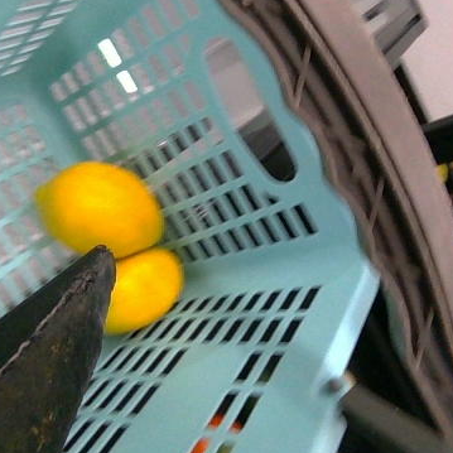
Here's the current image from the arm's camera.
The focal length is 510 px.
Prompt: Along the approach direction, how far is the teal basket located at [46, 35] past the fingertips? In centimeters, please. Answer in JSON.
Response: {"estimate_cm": 26.1}

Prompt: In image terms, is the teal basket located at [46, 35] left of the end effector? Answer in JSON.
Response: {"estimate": true}

